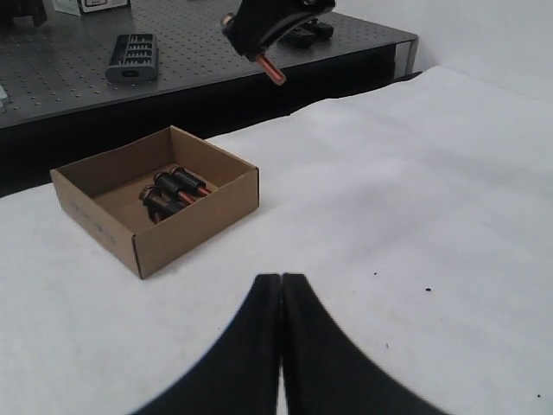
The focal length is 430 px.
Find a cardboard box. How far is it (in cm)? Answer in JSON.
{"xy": [98, 188], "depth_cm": 46.5}
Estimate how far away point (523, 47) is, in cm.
70.9
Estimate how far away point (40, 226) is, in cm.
42.2
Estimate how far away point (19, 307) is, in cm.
33.9
